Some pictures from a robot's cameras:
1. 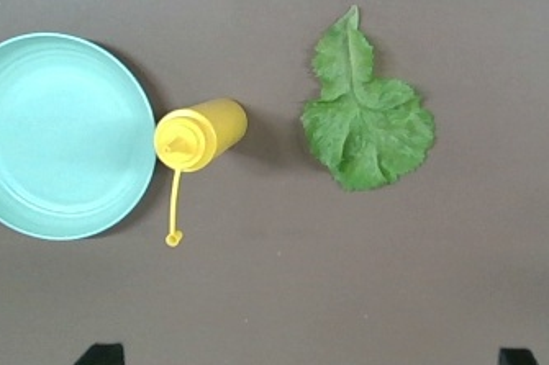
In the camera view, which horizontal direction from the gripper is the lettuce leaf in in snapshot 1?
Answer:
right
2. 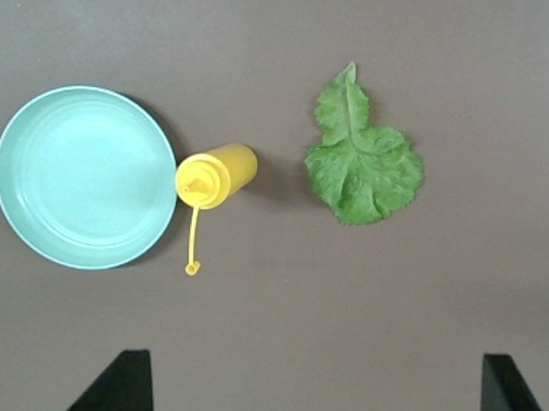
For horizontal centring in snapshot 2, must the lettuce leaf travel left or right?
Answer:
left
